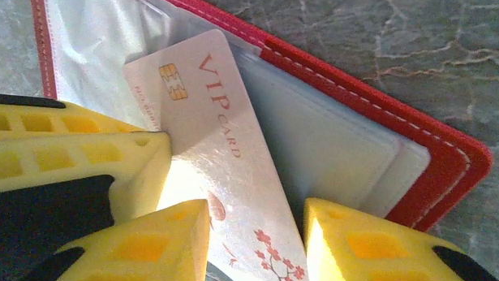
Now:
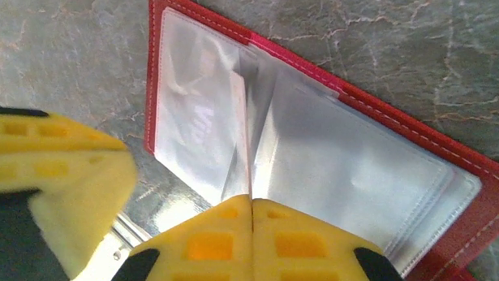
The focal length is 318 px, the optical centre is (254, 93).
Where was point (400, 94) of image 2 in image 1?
[334, 46]
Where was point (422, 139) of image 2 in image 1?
[362, 101]
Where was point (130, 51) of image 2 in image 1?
[16, 13]
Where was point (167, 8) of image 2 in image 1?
out of view
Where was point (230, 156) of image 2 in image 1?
hidden
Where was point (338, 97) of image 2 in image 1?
[261, 55]
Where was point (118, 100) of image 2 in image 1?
[14, 77]
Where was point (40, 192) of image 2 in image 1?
moved
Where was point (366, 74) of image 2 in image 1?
[293, 22]
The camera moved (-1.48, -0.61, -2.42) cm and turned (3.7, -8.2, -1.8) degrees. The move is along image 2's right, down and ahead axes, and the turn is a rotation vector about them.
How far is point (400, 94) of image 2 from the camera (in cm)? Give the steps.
Same point in image 1: (334, 46)
Lens distortion: small
Without the rotation = (334, 46) rotated by (-3.7, 8.2, 1.8) degrees = (385, 68)
Shift in y = 68 - 94 = -26 px
Pixels from centre = 68 - 93 = -25 px
Depth = (focal length * move down - pixels from centre * move ahead) / shift = (318 * (-0.61) - (-25) * (-2.42)) / (-26) = (-193.98 - 60.5) / (-26) = -254.48 / (-26) = 9.8 cm
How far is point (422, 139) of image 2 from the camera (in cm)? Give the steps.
Same point in image 1: (362, 101)
Lens distortion: small
Without the rotation = (362, 101) rotated by (-3.7, 8.2, 1.8) degrees = (416, 127)
Shift in y = 127 - 139 = -12 px
Pixels from centre = 127 - 93 = 34 px
Depth = (focal length * move down - pixels from centre * move ahead) / shift = (318 * (-0.61) - 34 * (-2.42)) / (-12) = (-193.98 - (-82.28)) / (-12) = -111.7 / (-12) = 9.3 cm
